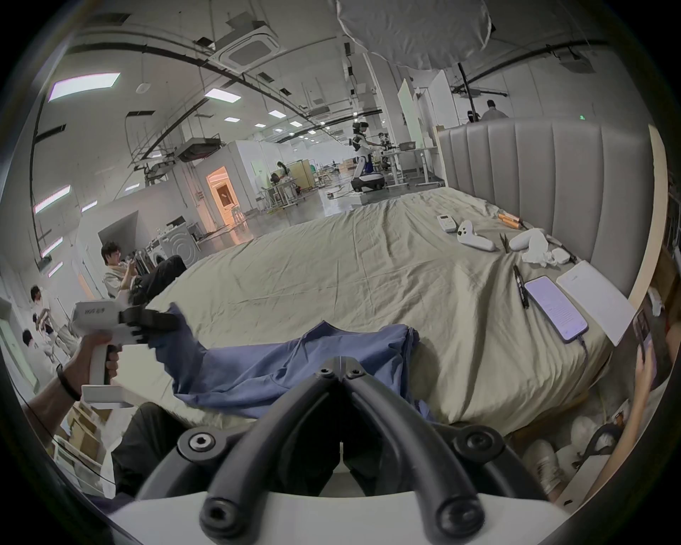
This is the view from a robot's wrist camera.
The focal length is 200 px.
What's the range from the camera to the spot at x=205, y=205? Use cm. Answer in JSON.
Answer:
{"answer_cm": 654}
Tell me: the spot at x=215, y=272 or the spot at x=415, y=132, which is nearer the camera? Answer in JSON.
Answer:
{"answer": "spot at x=215, y=272"}
For this image, is the camera closer to the spot at x=377, y=112 or not, when compared with the spot at x=504, y=359? Answer in JSON.
Answer:
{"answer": false}
What depth would a depth sensor at the camera report for the spot at x=321, y=245? Use cm. Answer in JSON.
Answer:
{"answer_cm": 79}
What depth would a depth sensor at the camera report for the spot at x=218, y=216? Use cm. Answer in JSON.
Answer:
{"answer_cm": 674}
The spot at x=215, y=272 and the spot at x=321, y=245: distance? Use cm. Answer in JSON.
Answer:
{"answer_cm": 60}
